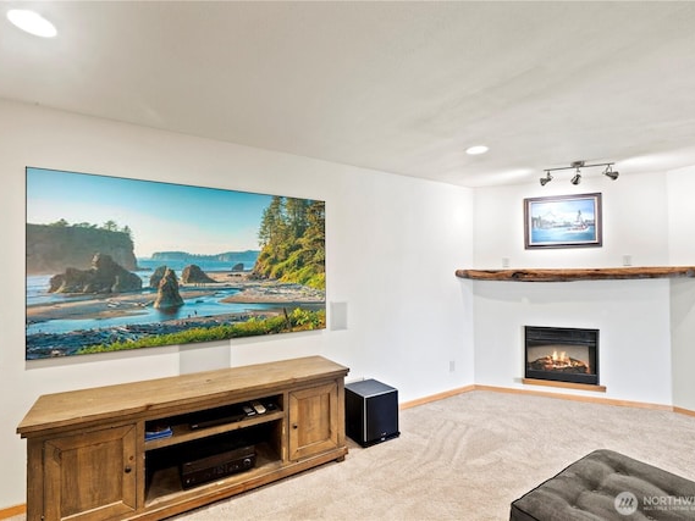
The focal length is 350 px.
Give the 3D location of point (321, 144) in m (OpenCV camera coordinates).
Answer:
(-0.21, -0.93, 2.82)

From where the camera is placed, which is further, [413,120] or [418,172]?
[418,172]

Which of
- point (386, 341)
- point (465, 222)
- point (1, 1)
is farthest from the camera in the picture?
point (465, 222)

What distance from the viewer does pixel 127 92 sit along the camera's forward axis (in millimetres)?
1929

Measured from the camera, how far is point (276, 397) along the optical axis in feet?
8.25

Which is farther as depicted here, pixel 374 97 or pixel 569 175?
pixel 569 175

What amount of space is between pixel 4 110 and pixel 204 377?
203 centimetres

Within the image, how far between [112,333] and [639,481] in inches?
119

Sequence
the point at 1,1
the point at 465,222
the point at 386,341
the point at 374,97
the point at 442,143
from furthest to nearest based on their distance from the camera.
1. the point at 465,222
2. the point at 386,341
3. the point at 442,143
4. the point at 374,97
5. the point at 1,1

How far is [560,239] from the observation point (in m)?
4.15

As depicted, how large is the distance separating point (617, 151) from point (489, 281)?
6.11 ft

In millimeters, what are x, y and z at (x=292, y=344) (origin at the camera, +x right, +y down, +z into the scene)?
(-480, 727, 3032)

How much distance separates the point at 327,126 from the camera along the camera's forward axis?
8.06ft

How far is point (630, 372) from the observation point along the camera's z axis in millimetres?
3895

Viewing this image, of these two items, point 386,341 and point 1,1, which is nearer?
point 1,1

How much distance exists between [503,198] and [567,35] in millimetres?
3046

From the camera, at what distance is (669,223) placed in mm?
3787

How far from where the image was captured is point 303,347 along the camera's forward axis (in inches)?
122

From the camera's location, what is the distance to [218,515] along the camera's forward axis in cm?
209

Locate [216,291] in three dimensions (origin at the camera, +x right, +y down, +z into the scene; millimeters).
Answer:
(-1006, 233, 2670)

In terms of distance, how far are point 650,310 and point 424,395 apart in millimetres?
2534

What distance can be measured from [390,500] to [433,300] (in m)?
2.25

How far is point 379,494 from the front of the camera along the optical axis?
2296mm
